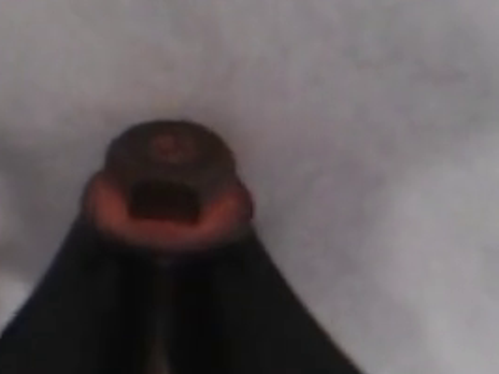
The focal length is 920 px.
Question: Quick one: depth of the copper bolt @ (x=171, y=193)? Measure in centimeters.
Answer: approximately 10.2 centimeters

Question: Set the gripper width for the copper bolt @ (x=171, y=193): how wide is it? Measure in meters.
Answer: approximately 0.018 meters

